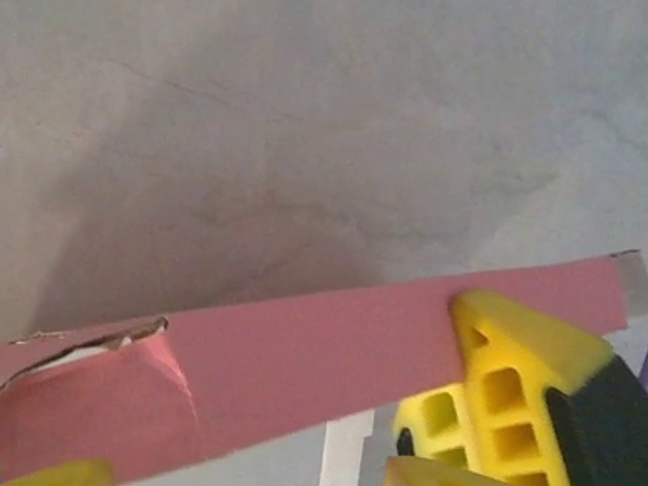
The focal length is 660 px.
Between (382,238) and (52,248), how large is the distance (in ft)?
0.59

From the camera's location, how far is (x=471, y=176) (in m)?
0.40

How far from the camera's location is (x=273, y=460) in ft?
1.10

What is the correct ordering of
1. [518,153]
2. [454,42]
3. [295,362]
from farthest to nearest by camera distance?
[518,153]
[454,42]
[295,362]

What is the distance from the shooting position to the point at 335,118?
32.1 centimetres

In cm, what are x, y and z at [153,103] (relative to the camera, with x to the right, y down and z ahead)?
(-6.8, -5.6, 25.5)

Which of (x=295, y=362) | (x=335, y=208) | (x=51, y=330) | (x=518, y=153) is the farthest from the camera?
(x=518, y=153)

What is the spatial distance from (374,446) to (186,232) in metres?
0.19

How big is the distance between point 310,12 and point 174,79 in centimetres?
7.7

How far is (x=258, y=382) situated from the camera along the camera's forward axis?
12.5 cm

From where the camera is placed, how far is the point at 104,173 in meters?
0.25

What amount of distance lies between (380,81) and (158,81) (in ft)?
0.41

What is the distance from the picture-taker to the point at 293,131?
12.03 inches

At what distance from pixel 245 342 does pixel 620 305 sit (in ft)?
0.56

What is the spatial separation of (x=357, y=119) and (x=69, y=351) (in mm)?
243

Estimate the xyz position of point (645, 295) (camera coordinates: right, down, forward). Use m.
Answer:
(0.121, 0.020, 0.265)

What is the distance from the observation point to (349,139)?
0.33 m

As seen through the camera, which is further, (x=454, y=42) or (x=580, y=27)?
(x=580, y=27)

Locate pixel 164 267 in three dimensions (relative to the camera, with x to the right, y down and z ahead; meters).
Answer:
(-0.067, 0.010, 0.273)

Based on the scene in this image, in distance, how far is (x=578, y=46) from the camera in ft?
1.49

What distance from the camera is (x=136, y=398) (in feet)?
0.37

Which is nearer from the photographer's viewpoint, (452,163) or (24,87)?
(24,87)

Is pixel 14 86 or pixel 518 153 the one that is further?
pixel 518 153
